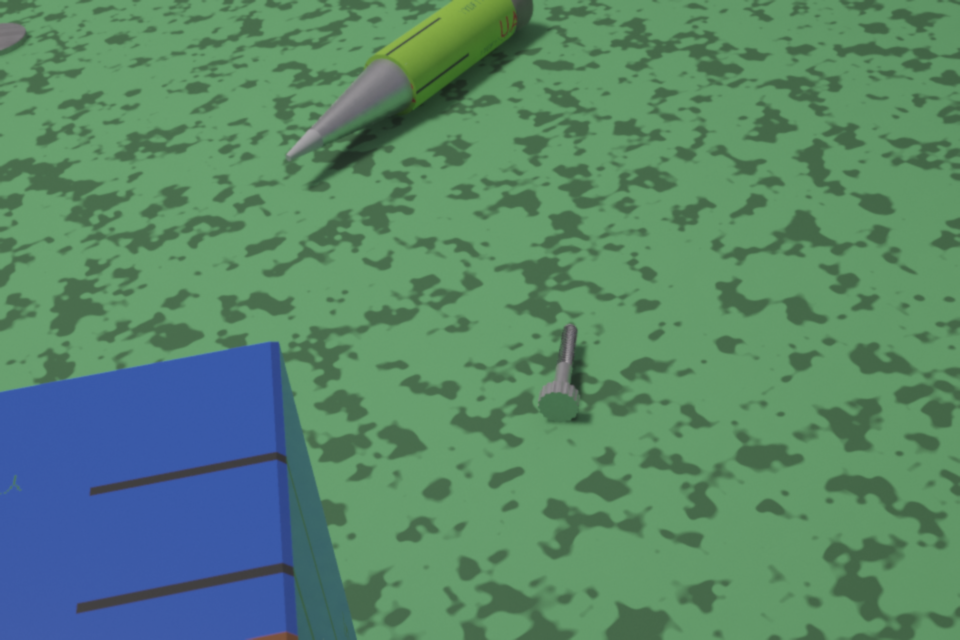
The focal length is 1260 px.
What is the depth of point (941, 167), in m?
0.27
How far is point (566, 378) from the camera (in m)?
0.22
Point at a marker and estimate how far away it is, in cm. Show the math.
Pixel: (417, 66)
Edge pixels: (385, 47), (425, 100)
Apparent size = √((425 − 385)² + (100 − 47)²) = 66 px
Real size ≈ 1.6 cm
Depth = focal length × real size ÷ apparent size = 1260 × 1.6 ÷ 66 = 30.5 cm
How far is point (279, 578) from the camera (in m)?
0.11
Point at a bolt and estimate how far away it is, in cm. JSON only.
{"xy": [561, 392], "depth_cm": 21.8}
